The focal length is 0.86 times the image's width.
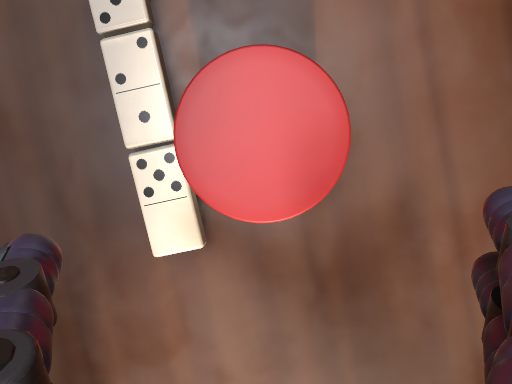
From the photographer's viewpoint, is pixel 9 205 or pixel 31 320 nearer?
pixel 31 320

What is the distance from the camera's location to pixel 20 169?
224 millimetres

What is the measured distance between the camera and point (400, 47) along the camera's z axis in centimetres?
20.8

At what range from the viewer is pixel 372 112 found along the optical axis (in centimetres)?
21.2

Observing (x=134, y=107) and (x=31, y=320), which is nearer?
(x=31, y=320)

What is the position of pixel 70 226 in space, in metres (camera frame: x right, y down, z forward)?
(-0.095, 0.018, 0.227)

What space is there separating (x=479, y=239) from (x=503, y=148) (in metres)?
0.045

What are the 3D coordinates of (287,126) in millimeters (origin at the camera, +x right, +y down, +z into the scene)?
(11, -23, 158)

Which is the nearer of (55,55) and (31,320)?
(31,320)

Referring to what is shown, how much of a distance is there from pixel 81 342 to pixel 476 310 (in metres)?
0.204

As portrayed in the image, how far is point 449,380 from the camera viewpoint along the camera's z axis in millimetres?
227

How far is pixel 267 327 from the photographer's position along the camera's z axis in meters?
0.228

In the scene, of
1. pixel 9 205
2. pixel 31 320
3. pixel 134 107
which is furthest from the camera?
pixel 9 205

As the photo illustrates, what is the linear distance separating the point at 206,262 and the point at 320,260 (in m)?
0.058

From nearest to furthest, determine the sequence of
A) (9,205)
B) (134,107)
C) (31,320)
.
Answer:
(31,320) → (134,107) → (9,205)

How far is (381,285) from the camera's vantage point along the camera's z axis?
0.222 meters

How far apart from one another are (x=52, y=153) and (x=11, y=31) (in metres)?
0.062

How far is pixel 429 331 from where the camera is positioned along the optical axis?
0.224 metres

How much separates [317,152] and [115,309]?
0.142 meters

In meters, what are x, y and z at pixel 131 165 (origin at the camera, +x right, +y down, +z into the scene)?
(-0.059, -0.013, 0.211)

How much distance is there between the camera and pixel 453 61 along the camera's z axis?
0.208 m

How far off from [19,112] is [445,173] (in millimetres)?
212

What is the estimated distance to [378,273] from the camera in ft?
0.727
